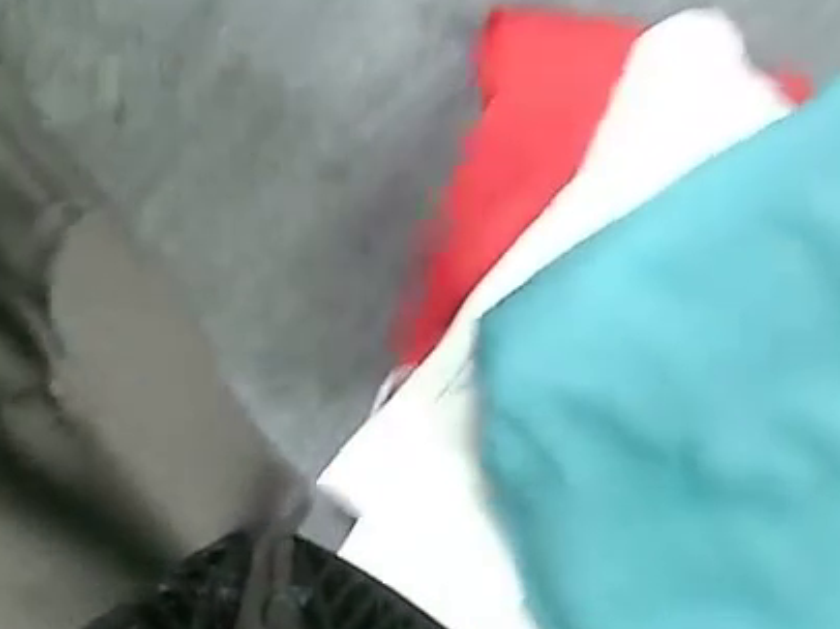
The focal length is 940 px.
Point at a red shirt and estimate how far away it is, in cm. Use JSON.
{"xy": [516, 143], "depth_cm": 21.5}
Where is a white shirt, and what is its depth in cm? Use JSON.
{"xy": [412, 516], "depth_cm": 23.1}
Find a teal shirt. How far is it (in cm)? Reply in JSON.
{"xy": [723, 408], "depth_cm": 22.6}
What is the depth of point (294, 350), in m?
0.247
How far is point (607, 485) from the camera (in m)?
0.226
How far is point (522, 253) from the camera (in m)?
0.220
